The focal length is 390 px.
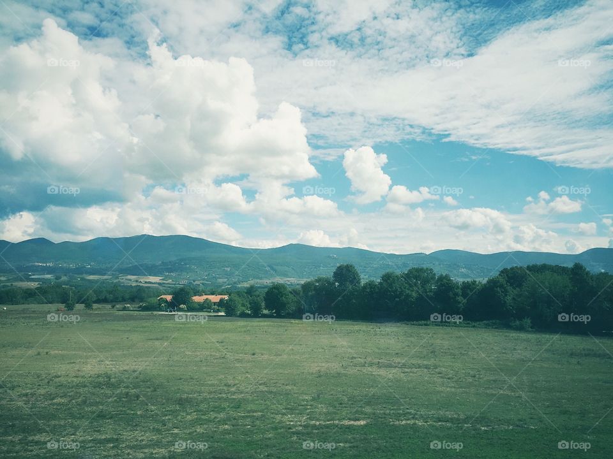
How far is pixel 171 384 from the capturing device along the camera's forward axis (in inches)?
862

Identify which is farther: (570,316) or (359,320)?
(359,320)

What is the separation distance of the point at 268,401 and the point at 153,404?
17.8ft

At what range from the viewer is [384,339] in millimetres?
44438

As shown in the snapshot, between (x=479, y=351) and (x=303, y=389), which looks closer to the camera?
(x=303, y=389)

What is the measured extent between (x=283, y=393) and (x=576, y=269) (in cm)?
5627

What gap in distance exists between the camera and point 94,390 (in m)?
20.6

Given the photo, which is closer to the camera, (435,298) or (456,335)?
(456,335)

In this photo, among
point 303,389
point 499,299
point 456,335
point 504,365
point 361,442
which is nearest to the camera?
point 361,442

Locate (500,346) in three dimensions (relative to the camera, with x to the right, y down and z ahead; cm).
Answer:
(1948, 1174, 3859)

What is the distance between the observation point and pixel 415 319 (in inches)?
2889

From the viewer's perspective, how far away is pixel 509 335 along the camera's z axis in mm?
49281

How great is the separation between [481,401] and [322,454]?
1014 cm

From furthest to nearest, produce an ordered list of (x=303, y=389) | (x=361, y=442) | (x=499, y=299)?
(x=499, y=299)
(x=303, y=389)
(x=361, y=442)

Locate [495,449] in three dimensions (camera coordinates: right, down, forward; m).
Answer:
(6.66, 7.79, 13.61)

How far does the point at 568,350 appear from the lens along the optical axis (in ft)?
119

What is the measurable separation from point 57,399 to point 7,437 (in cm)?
479

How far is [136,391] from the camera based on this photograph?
20.4 m

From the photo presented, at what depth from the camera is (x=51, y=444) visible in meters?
13.7

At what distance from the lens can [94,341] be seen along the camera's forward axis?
39.9 m

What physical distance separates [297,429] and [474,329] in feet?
163

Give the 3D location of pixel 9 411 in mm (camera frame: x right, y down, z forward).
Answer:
(-13207, 8117, 17156)

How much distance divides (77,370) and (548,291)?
6087 centimetres
